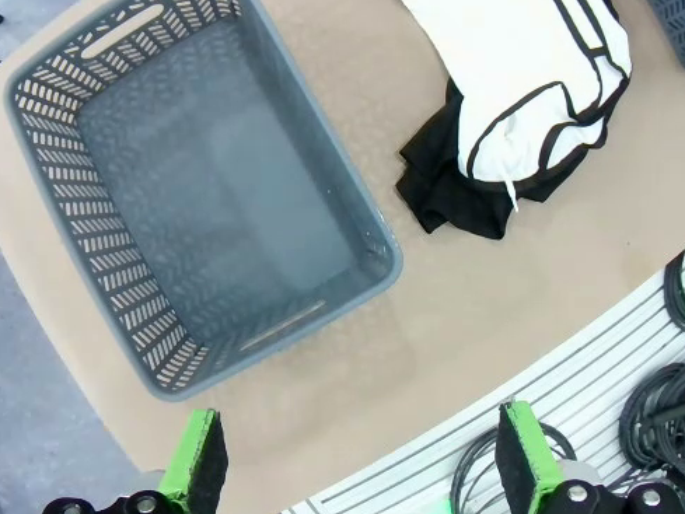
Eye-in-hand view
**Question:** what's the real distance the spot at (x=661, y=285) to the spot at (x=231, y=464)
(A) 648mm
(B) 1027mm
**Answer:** A

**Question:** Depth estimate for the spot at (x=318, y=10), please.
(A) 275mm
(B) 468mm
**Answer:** B

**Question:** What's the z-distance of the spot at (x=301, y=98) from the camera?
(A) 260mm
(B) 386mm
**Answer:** B

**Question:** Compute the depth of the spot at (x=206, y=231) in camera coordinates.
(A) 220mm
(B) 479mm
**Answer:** B

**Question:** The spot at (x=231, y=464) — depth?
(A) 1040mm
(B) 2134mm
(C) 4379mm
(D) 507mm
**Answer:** D

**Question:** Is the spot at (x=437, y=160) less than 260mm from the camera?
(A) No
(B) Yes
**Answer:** A

